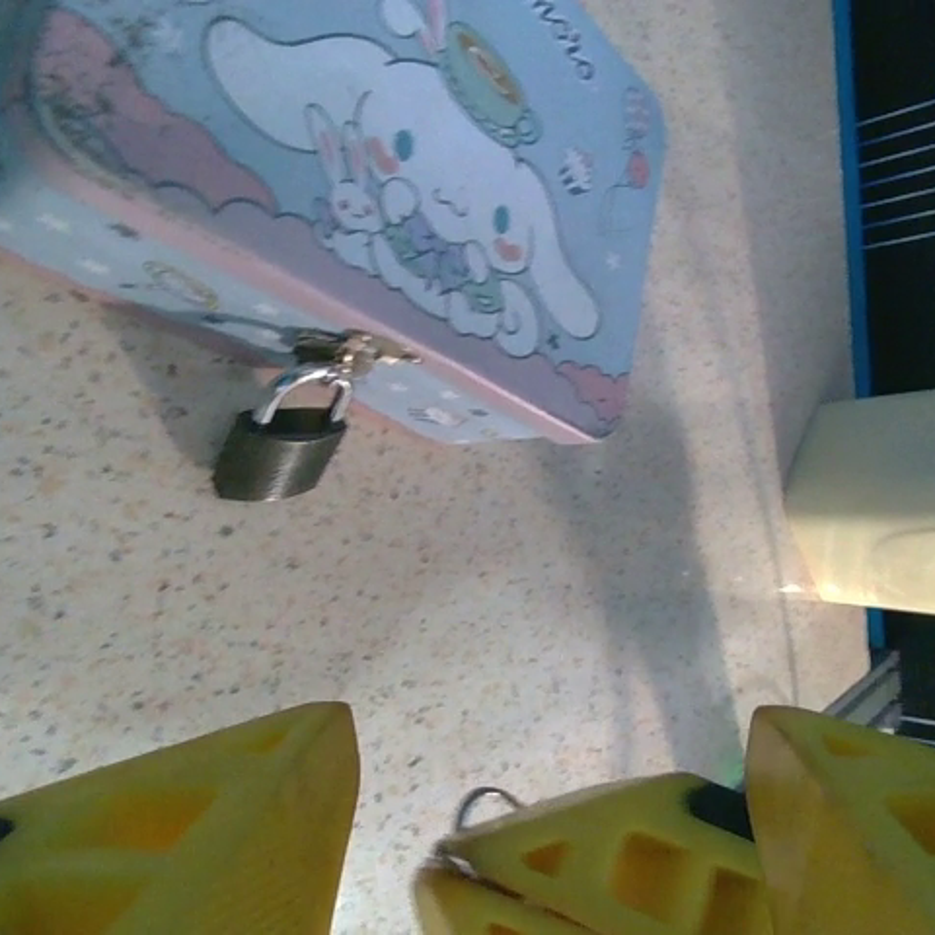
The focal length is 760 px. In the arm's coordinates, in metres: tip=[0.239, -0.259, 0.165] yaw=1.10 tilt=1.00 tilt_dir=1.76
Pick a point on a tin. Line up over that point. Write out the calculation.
Tin: at (152, 137)
Where the gripper would land: (82, 626)
Offset right in the image ≈ -0.017 m (measured in the arm's xy plane; from this camera angle, the point appears right of the landing spot)
Offset up in the image ≈ 0.097 m
Image right, in the arm's axes = (cos(yaw), sin(yaw)) = (cos(1.10), sin(1.10)) = (0.454, 0.891)
Image up, in the arm's axes = (-sin(yaw), cos(yaw)) = (-0.891, 0.454)
Move = offset right * image right + offset up * image up = -0.017 * (0.454, 0.891) + 0.097 * (-0.891, 0.454) = (-0.094, 0.029) m
Goal = tip + move = (0.239, -0.259) + (-0.094, 0.029) = (0.145, -0.230) m
Distance to move = sqrt((-0.094)^2 + 0.029^2) = 0.098 m
Lined up already (within 0.02 m)? 0.098 >= 0.02, so no
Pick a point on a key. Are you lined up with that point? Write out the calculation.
Key: at (478, 803)
Where the gripper would land: (82, 626)
Offset right in the image ≈ 0.142 m
Offset up in the image ≈ -0.083 m
Image right, in the arm's axes = (cos(yaw), sin(yaw)) = (cos(1.10), sin(1.10)) = (0.454, 0.891)
Image up, in the arm's axes = (-sin(yaw), cos(yaw)) = (-0.891, 0.454)
Move = offset right * image right + offset up * image up = 0.142 * (0.454, 0.891) + (-0.083) * (-0.891, 0.454) = (0.138, 0.089) m
Goal = tip + move = (0.239, -0.259) + (0.138, 0.089) = (0.377, -0.170) m
Distance to move = sqrt(0.138^2 + 0.089^2) = 0.164 m
Lined up (within 0.02 m)? 0.164 >= 0.02, so no
